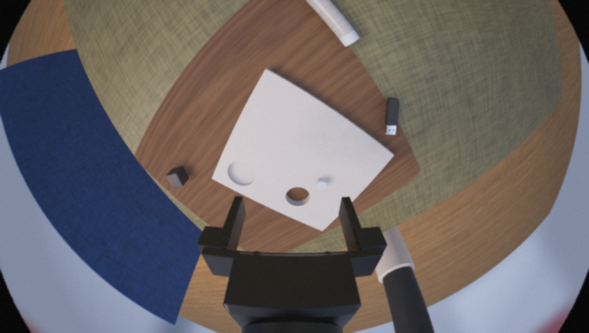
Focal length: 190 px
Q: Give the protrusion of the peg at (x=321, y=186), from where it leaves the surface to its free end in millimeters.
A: 9
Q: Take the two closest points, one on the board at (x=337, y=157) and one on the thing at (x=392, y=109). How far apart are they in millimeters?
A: 13
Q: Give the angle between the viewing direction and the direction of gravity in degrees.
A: 29
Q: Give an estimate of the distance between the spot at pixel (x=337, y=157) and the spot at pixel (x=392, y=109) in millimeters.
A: 84
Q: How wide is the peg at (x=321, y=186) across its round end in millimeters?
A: 12
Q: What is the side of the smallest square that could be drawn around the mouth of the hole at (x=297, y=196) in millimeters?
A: 32
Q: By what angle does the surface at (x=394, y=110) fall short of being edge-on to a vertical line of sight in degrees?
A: 90
